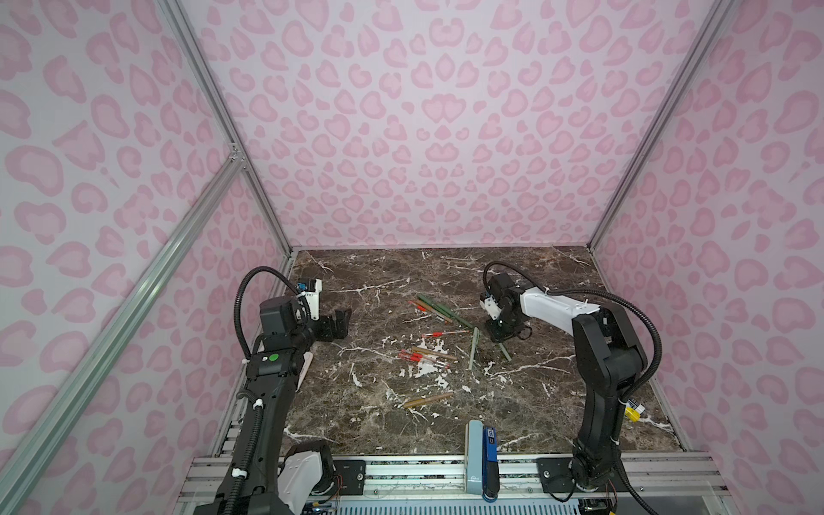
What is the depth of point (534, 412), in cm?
84.8
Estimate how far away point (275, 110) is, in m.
0.88
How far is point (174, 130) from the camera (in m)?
0.73
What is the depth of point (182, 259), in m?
0.70
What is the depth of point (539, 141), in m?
0.96
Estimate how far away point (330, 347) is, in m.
0.97
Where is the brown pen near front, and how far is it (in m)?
(408, 404), 0.855 m
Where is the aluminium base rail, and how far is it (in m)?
(653, 474), 0.764 m
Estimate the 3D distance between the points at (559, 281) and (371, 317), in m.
0.66
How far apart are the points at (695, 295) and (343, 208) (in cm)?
106.6
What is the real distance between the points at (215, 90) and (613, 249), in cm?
131.4
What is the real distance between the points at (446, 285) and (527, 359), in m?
0.35
